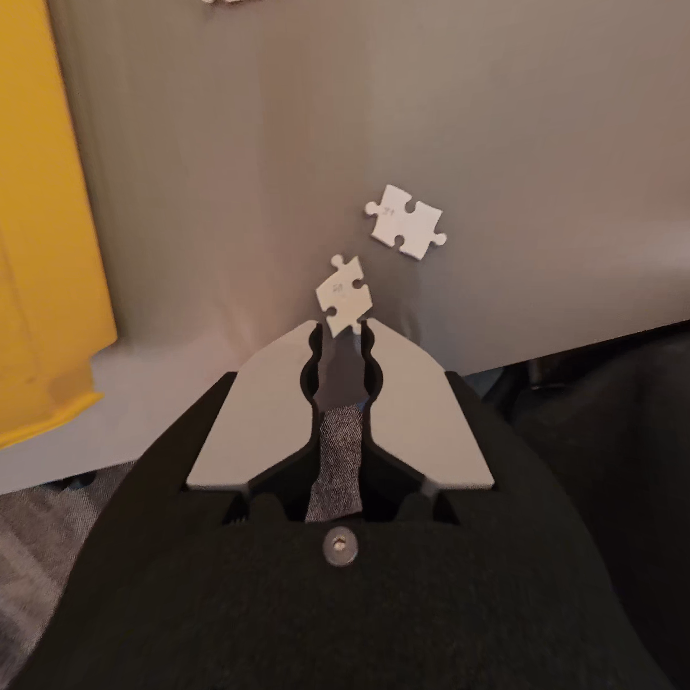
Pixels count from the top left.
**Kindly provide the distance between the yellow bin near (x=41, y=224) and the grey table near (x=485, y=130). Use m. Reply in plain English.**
They're about 0.187 m apart.

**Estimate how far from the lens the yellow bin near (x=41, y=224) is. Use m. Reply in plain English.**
The camera is 0.105 m from the yellow bin near (x=41, y=224).

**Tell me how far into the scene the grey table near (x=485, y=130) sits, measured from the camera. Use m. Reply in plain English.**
Roughly 0.135 m.

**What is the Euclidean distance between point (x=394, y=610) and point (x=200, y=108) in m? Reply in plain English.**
~0.178 m

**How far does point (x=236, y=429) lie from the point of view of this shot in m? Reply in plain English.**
It's roughly 0.075 m from the lens.

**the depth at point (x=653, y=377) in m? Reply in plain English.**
The depth is 0.169 m.

